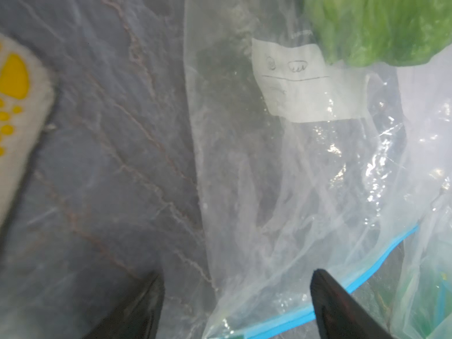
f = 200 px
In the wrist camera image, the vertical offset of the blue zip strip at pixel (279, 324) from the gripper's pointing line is 0.070 m down.
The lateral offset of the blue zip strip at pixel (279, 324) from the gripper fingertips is 0.034 m right.
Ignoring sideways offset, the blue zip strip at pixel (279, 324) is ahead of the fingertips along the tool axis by 0.018 m.
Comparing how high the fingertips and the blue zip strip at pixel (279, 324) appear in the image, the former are higher.
